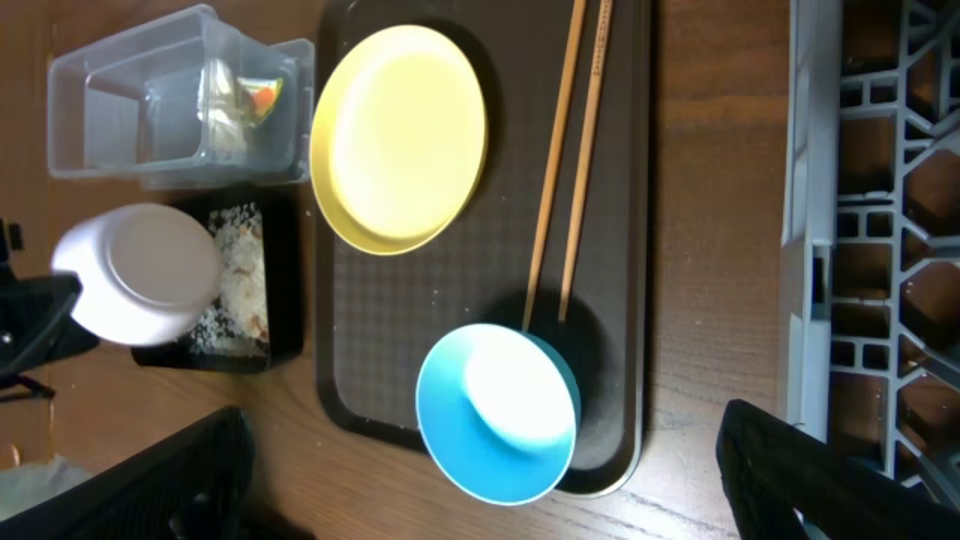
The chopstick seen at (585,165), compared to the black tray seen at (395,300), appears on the right side in the image.
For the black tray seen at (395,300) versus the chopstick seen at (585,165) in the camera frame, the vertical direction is down.
